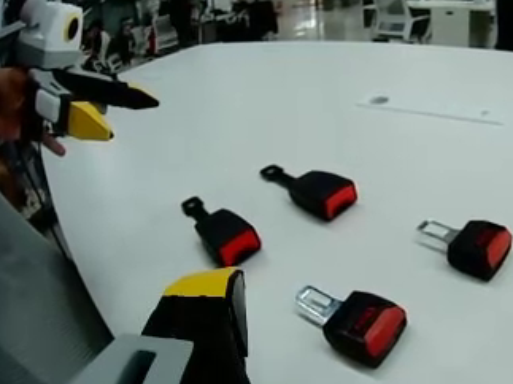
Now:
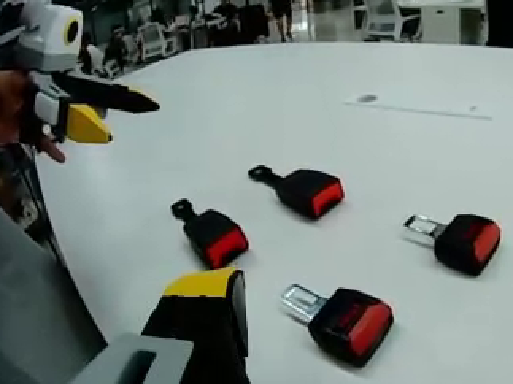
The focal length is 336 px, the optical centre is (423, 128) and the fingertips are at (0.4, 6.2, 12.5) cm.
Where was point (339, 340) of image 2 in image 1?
[354, 342]
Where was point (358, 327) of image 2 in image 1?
[373, 330]
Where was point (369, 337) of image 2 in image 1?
[384, 339]
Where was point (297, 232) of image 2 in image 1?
[310, 233]
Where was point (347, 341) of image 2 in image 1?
[362, 343]
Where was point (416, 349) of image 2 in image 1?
[427, 352]
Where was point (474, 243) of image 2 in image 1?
[486, 249]
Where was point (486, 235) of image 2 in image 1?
[498, 241]
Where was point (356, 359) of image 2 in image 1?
[371, 360]
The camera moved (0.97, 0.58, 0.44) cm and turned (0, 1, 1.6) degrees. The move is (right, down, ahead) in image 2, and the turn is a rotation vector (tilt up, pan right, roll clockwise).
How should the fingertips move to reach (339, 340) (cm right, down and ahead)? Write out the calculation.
Same point in image 1: (354, 342)
Lens distortion: too large to triangulate
Estimated depth ≈ 18.9 cm
Right of the camera ≈ -5.7 cm
Down from the camera ≈ 14.4 cm
Offset = (right, down, depth) - fingertips = (-5.7, 14.4, 18.9) - (0.4, 6.2, 12.5) = (-6.1, 8.2, 6.4) cm
Between the fingers? no
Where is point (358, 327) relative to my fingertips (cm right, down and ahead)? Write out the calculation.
Same point in image 1: (373, 330)
Lens distortion: too large to triangulate
Estimated depth ≈ 19.7 cm
Right of the camera ≈ -4.5 cm
Down from the camera ≈ 13.6 cm
Offset = (right, down, depth) - fingertips = (-4.5, 13.6, 19.7) - (0.4, 6.2, 12.5) = (-4.9, 7.4, 7.2) cm
Between the fingers? no
